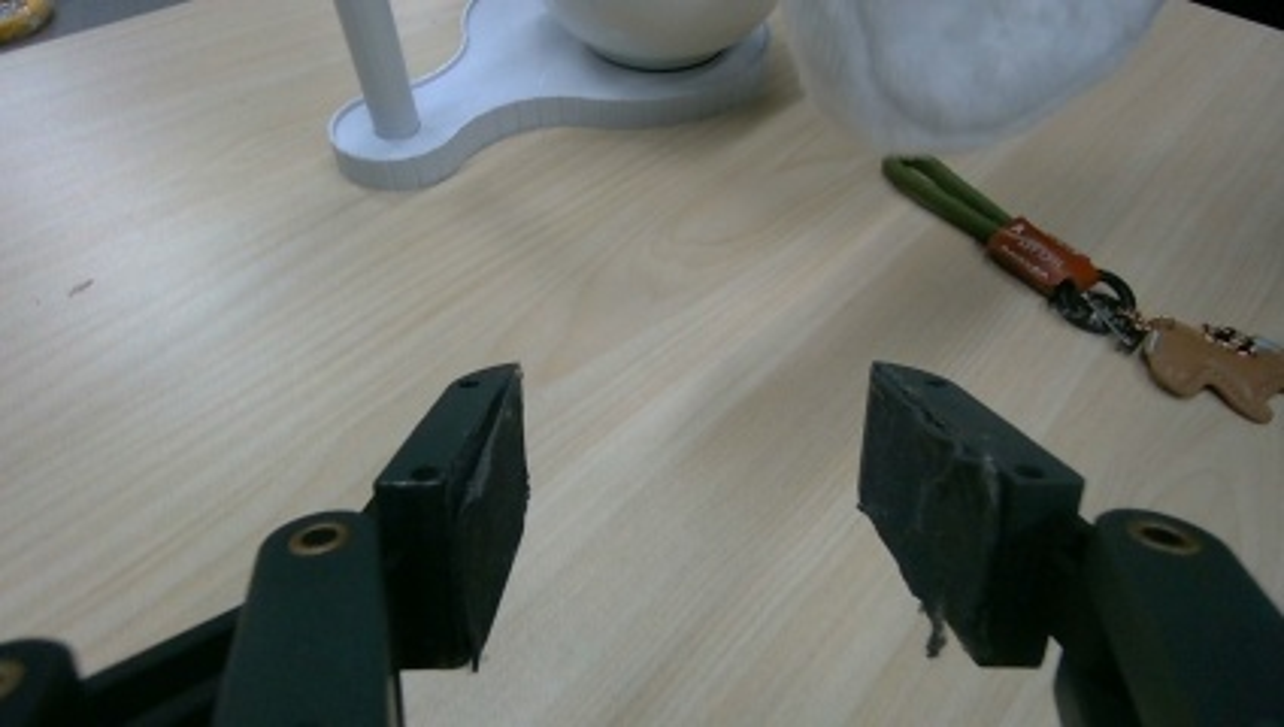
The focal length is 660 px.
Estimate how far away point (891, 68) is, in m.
0.173
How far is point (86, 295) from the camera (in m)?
0.237
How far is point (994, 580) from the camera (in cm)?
7.1
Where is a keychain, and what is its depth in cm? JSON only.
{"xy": [1200, 355], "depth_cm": 23.3}
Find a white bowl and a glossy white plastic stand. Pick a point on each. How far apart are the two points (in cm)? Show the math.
White bowl: at (652, 34), depth ~ 29.0 cm
Glossy white plastic stand: at (522, 80), depth ~ 31.4 cm
Gap in the image plane ~ 6.3 cm
Depth gap = 31.4 - 29.0 = 2.4 cm
Total distance = sqrt(gap in the image plane**2 + depth gap**2) = sqrt(6.3**2 + 2.4**2) = 6.7 cm
